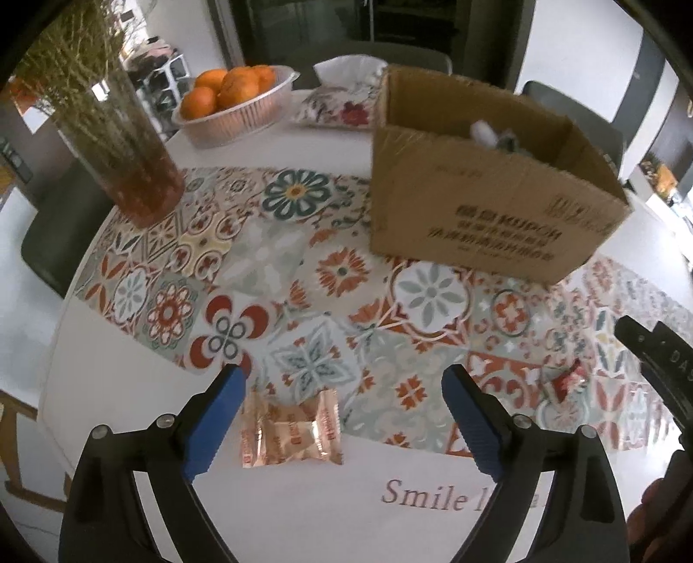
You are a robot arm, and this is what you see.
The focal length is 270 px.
Question: Which is nearer in depth, the point at (313,502) or the point at (406,107)?
Answer: the point at (313,502)

Question: I need to know: is the point at (192,426) nearer the camera than the point at (444,160) is?
Answer: yes

Question: Depth comparison between the point at (370,410) and the point at (249,140): which is farther?
Answer: the point at (249,140)

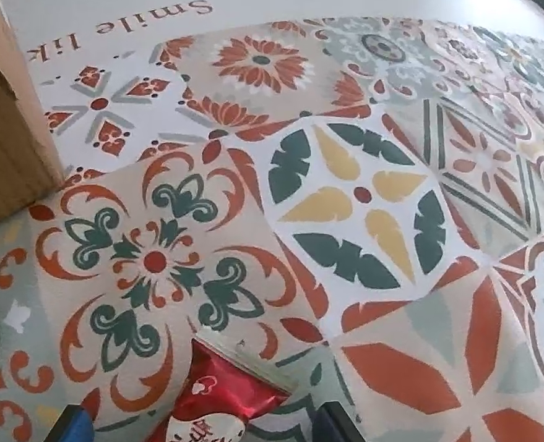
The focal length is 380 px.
Question: Which is nearer in depth, the point at (54,104) or the point at (195,400)?
Answer: the point at (195,400)

Question: I need to know: is the point at (346,111) nearer the camera than the point at (496,354) is?
Answer: no

Question: Depth comparison between the point at (213,181) and the point at (143,1): which is farther?
Answer: the point at (143,1)

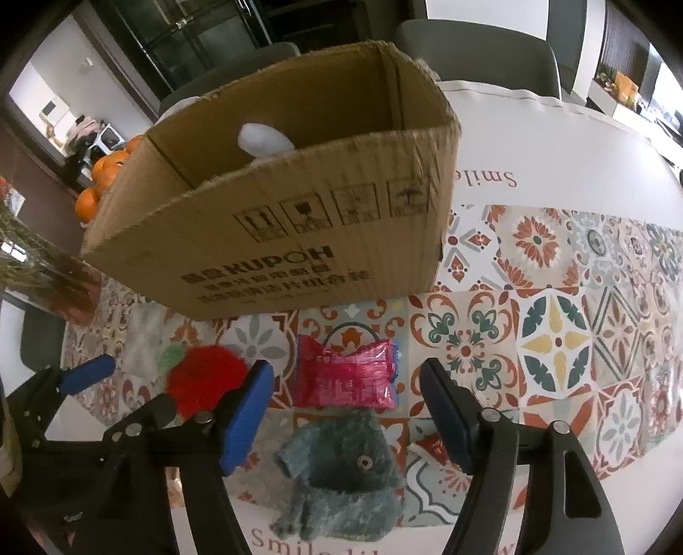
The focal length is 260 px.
Question: Which is nearer in depth, the point at (276,511) or the point at (263,198)?
Answer: the point at (263,198)

Question: I need to know: is the point at (499,307) nearer the camera than the point at (458,406) is?
Answer: no

Question: Depth comparison between the point at (272,163) and the point at (357,461): which is farther?
Answer: the point at (357,461)

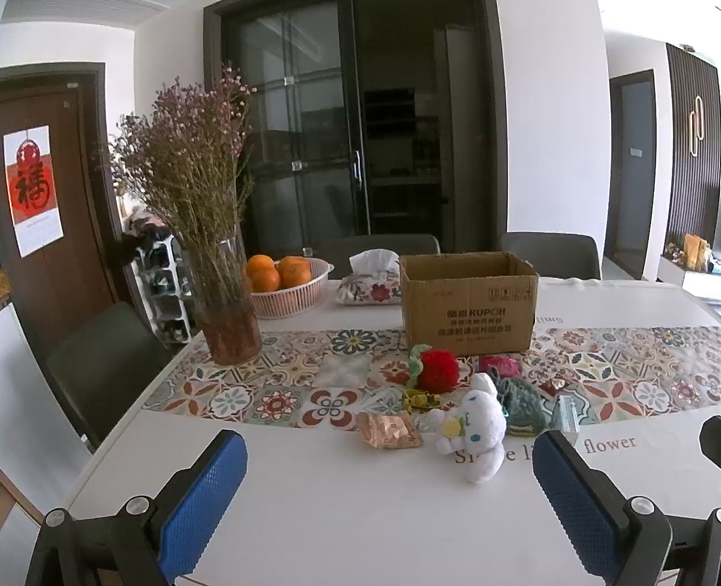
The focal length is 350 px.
Question: Which is nearer in depth, the point at (651,139) or the point at (302,101)?
Answer: the point at (302,101)

Question: I need to know: is the point at (546,89) nearer the camera than the point at (171,411) is?
Answer: no

Question: Depth comparison between the point at (291,89) and the point at (299,580): which is farther?
Answer: the point at (291,89)

